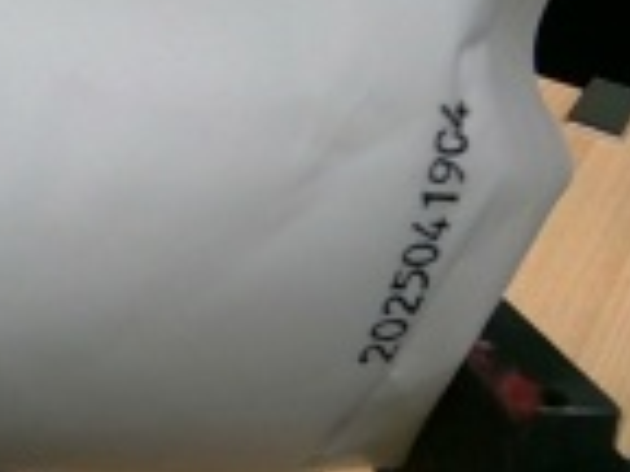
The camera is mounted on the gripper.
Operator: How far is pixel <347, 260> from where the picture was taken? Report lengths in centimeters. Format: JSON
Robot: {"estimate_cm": 7.0}
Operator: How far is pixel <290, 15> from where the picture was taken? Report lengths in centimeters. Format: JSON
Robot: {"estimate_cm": 6.5}
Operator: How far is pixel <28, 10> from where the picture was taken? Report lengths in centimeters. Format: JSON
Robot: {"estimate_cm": 5.8}
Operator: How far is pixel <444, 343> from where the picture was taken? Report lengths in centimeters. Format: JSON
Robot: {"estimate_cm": 7.8}
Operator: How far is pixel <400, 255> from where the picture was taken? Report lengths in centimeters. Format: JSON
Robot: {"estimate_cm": 7.2}
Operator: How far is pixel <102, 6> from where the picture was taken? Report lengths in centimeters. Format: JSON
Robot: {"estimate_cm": 6.0}
